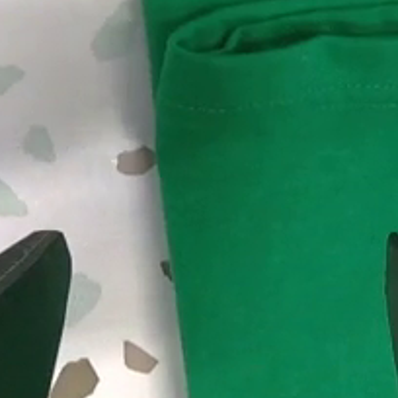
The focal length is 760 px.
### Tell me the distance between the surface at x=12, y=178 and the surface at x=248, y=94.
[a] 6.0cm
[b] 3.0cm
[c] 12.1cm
[a]

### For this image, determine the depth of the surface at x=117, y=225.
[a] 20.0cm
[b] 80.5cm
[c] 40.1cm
[a]

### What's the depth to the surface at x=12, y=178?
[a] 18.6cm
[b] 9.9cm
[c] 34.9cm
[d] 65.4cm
[a]

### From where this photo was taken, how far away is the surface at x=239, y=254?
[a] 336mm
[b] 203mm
[b]

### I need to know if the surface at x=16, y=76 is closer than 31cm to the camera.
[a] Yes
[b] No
[a]

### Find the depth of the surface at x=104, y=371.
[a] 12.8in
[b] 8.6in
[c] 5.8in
[b]

